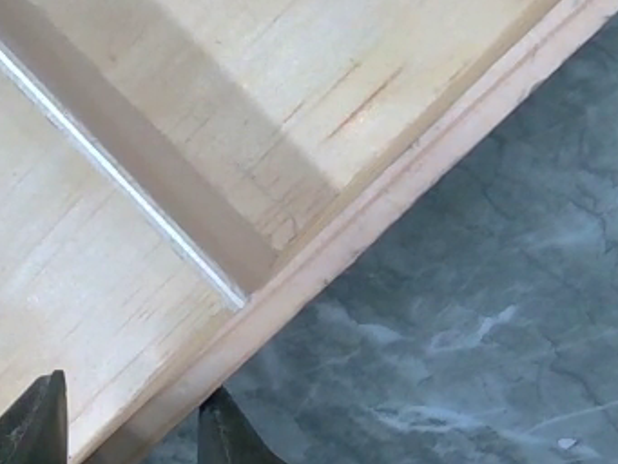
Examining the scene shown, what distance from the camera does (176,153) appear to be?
0.548 ft

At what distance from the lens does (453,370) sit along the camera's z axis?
6.98 inches

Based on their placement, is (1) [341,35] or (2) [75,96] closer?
(2) [75,96]

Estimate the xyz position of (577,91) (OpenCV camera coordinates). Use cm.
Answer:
(5.1, -2.7, 17.0)

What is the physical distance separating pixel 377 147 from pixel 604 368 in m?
0.07

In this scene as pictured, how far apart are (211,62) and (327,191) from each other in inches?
1.44

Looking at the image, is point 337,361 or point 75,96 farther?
point 337,361

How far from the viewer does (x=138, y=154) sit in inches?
5.60

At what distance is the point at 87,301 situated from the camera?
0.578ft

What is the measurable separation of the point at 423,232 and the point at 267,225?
0.03m

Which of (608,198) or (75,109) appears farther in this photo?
(608,198)

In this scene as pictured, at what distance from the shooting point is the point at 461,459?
179 millimetres

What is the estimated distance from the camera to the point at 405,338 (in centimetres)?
17.7

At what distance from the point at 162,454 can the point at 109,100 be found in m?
0.08

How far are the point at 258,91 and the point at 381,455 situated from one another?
0.09 metres

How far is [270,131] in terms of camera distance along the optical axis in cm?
17.0

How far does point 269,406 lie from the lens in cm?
18.0

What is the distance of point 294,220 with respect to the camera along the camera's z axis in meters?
0.17

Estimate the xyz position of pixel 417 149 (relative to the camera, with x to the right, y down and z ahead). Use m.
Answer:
(0.015, -0.012, 0.124)

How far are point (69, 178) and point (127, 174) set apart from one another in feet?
0.17

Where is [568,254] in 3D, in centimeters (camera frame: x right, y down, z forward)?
(5.2, 0.5, 17.3)
